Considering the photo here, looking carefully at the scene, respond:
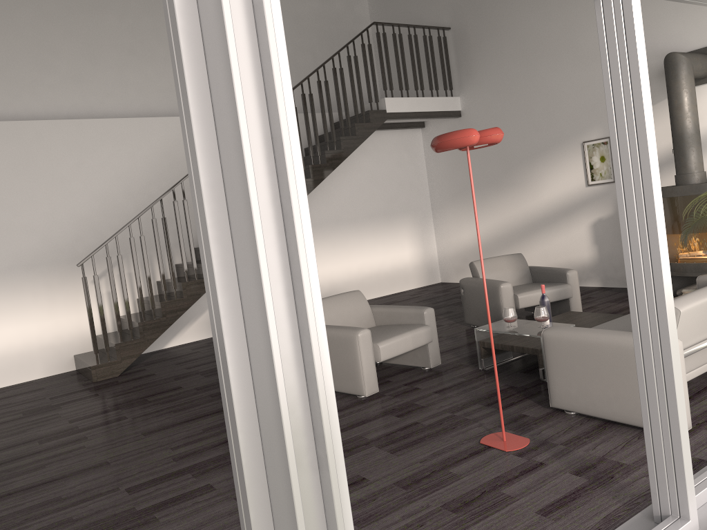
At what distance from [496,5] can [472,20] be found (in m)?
0.48

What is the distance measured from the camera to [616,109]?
7.77 feet

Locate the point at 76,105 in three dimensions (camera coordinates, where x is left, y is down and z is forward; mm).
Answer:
(3799, -1857, 8385)

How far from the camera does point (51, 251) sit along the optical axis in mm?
7243

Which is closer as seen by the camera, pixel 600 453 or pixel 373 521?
pixel 373 521

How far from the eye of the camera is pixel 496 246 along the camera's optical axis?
9.49 metres

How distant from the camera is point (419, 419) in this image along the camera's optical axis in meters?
4.08

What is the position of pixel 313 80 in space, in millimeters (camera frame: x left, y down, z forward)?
(684, -2772, 10534)

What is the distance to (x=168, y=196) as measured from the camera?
26.4 ft

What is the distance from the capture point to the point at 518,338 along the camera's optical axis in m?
4.89

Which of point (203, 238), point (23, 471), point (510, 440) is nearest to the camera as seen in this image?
point (203, 238)

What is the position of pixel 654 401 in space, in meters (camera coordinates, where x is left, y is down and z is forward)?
(-1.19, 0.63, 2.41)

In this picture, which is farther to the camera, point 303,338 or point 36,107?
point 36,107

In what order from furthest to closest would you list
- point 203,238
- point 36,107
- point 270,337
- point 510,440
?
point 36,107
point 510,440
point 203,238
point 270,337

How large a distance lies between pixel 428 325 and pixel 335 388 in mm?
951

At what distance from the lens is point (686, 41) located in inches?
267

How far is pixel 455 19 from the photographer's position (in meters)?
9.54

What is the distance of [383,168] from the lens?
10.1 meters

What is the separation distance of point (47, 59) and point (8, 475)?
6.01 meters

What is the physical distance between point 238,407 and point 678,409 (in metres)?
1.78

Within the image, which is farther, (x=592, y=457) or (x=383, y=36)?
(x=383, y=36)

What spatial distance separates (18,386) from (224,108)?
6.75m

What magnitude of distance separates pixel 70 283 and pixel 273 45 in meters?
6.86
